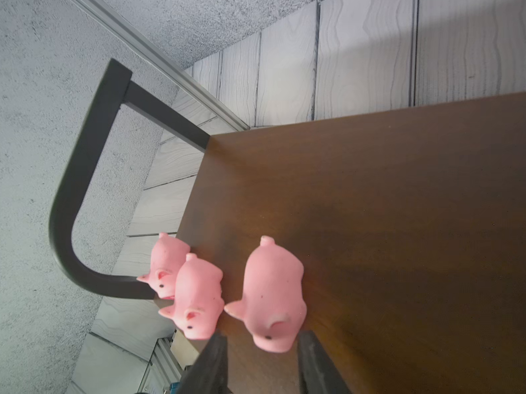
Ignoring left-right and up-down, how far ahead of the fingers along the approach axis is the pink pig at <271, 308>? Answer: ~0.3 inches
